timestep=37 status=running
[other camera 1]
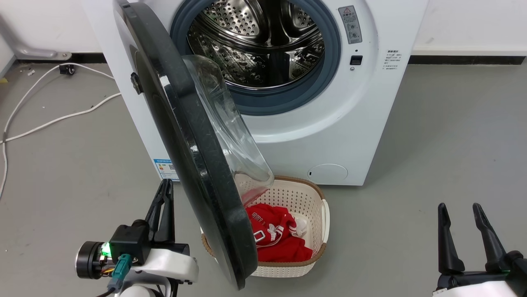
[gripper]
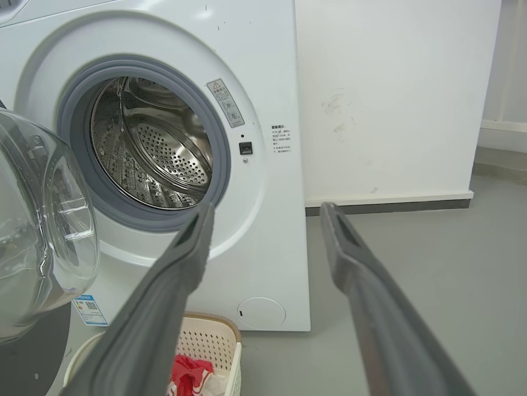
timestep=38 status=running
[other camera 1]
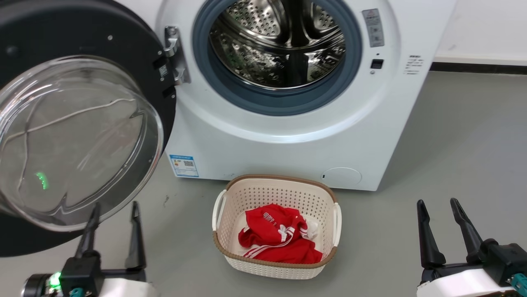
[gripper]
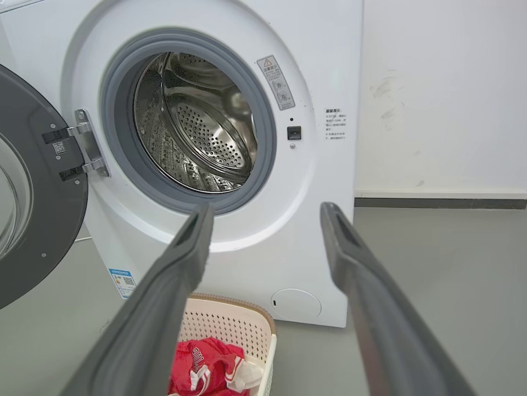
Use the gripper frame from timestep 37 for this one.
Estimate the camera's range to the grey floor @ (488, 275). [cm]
77.7
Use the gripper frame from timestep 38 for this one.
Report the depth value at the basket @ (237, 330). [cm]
60.5
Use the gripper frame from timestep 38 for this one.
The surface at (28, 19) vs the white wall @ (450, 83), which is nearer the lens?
surface at (28, 19)
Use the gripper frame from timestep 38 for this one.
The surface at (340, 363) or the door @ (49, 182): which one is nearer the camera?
door @ (49, 182)
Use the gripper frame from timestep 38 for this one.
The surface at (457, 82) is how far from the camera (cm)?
84.3
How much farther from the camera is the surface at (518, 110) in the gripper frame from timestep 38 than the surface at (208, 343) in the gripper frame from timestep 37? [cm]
24.0
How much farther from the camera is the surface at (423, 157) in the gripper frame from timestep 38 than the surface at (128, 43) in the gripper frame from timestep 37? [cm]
54.9
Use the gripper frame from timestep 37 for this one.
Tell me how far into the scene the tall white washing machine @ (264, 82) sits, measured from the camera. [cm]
41.4
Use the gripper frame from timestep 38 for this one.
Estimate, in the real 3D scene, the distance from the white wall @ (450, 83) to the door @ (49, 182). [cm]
110.9
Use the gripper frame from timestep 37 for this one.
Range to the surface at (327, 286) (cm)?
81.5
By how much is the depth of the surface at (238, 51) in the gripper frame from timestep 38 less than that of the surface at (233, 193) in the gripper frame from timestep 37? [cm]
12.0
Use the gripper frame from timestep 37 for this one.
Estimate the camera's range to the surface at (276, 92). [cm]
41.8
